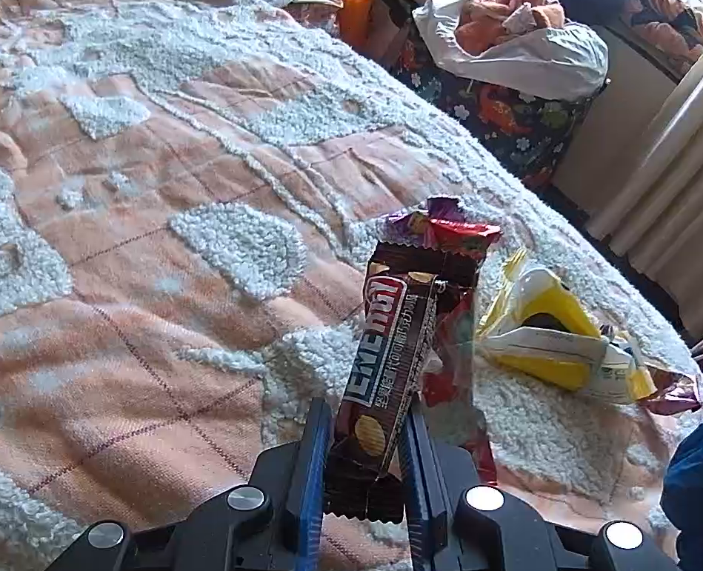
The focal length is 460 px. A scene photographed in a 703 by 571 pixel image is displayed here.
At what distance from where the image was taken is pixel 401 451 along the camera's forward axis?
9.8 centimetres

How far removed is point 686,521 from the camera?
118 millimetres

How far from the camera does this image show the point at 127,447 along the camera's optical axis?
0.357 feet

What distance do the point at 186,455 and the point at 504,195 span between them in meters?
0.25

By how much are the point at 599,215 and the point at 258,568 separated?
1.34 metres

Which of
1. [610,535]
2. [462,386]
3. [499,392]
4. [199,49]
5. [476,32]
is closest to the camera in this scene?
[610,535]

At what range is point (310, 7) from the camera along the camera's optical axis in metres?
1.05

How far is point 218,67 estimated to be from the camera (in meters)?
0.28

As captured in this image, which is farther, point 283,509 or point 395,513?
point 395,513

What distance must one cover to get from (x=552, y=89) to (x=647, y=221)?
513 mm

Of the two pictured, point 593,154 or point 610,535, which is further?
point 593,154

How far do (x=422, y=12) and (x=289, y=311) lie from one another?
1.07 metres

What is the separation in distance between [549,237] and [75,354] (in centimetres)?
27.8

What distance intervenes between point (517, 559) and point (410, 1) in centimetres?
166.3

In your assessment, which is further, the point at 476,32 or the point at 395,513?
the point at 476,32

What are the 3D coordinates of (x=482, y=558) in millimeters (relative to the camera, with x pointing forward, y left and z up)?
(65, -22, -46)

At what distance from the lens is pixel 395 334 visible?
11.6cm

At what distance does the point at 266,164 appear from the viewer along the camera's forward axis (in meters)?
0.22

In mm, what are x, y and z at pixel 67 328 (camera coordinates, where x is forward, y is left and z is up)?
(125, 91, -13)

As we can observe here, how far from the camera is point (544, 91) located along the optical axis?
0.88 metres

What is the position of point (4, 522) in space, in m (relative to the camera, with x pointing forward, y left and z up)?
(0.084, 0.094, -0.062)

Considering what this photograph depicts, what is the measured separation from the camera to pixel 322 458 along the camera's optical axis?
97 mm

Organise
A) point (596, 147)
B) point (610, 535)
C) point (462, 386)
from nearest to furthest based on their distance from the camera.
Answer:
point (610, 535) → point (462, 386) → point (596, 147)
